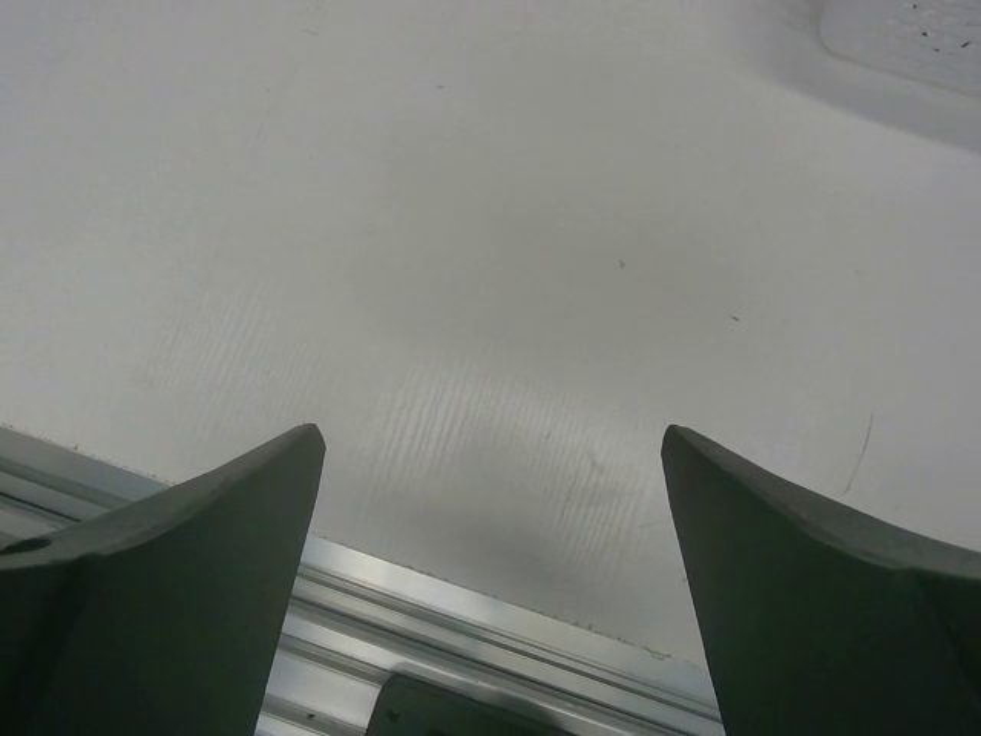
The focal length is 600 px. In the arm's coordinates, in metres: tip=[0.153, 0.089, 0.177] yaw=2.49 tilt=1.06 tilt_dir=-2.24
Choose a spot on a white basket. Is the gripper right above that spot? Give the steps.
White basket: at (921, 39)
Spot straight below the gripper: (482, 467)
Offset right in the picture ≈ 0.233 m
Offset up in the picture ≈ 0.223 m
Picture right, in the arm's axes = (cos(yaw), sin(yaw)) = (cos(2.49), sin(2.49)) = (-0.795, 0.606)
Picture up, in the arm's axes = (-sin(yaw), cos(yaw)) = (-0.606, -0.795)
Move = offset right × picture right + offset up × picture up = 0.233 × (-0.795, 0.606) + 0.223 × (-0.606, -0.795) = (-0.320, -0.036) m
New position = tip + move = (0.153, 0.089) + (-0.320, -0.036) = (-0.167, 0.053) m
Length of the move = √((-0.320)² + (-0.036)²) = 0.322 m
Lined up (within 0.02 m)? 0.322 ≥ 0.02, so no
